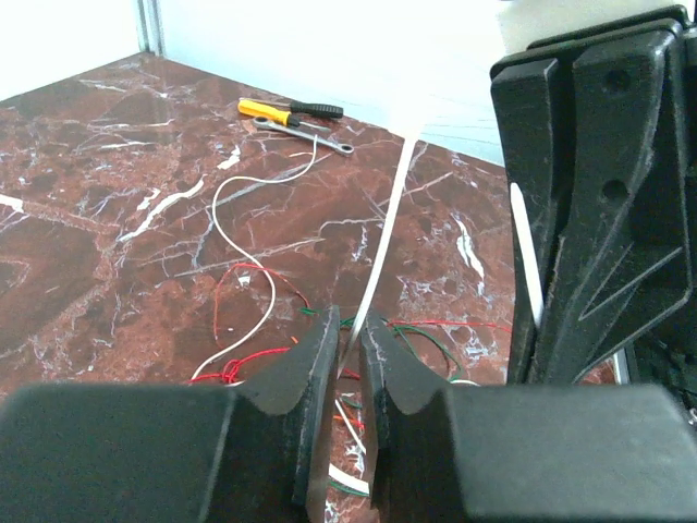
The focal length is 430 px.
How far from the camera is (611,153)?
0.425ft

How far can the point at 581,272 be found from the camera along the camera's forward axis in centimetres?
13.8

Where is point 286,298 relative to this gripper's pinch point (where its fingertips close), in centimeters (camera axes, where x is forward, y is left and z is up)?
(19.8, 4.5, -1.1)

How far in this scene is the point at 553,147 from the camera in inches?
5.64

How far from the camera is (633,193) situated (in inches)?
5.06

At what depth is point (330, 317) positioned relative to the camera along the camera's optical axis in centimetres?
13.6

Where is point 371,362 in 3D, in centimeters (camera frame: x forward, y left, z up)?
(9.9, -0.5, -2.3)

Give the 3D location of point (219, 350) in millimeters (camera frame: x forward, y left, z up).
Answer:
(302, 93, -62)

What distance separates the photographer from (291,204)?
0.438m

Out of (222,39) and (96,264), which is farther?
(222,39)

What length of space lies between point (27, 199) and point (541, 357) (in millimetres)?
433

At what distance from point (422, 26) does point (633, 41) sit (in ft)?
1.690

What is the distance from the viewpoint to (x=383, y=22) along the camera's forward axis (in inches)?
22.78

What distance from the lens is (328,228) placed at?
42.0 centimetres

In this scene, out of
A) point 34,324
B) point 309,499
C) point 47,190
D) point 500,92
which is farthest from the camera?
point 47,190

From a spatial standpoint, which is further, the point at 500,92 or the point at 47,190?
the point at 47,190

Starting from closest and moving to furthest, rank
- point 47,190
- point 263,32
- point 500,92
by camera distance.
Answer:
point 500,92, point 47,190, point 263,32

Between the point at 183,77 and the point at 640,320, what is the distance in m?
0.644

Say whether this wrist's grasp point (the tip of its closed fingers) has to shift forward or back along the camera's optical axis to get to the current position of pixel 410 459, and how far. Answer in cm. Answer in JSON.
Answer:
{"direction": "back", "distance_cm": 9.6}

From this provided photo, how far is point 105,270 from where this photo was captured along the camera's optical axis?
1.100 ft

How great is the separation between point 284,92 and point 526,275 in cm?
63.2

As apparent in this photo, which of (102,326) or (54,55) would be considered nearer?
(102,326)

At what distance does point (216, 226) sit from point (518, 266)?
1.000 ft

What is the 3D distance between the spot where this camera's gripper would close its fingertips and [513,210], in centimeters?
7.7

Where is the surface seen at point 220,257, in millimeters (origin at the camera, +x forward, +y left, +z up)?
(368, 112, 5)

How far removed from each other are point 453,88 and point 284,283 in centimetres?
41.1

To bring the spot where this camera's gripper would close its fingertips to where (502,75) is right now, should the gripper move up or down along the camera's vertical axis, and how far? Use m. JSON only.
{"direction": "up", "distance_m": 0.083}
